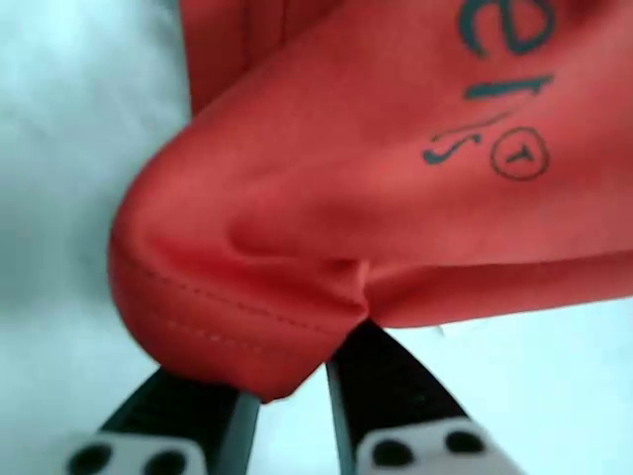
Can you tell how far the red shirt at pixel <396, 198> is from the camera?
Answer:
Roughly 3.7 in.
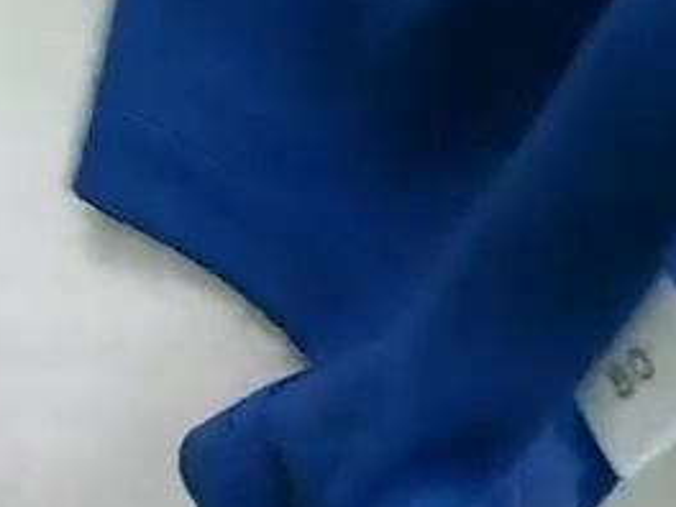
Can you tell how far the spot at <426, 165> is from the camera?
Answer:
Roughly 8.0 in.
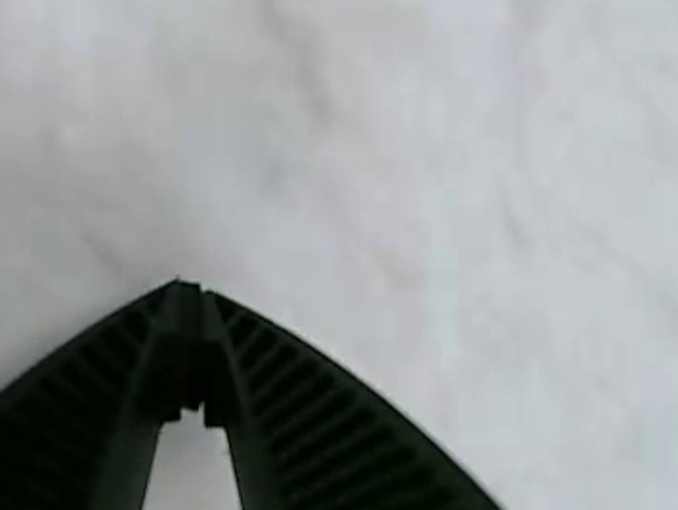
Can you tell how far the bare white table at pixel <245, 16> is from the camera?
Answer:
Roughly 4.9 in.
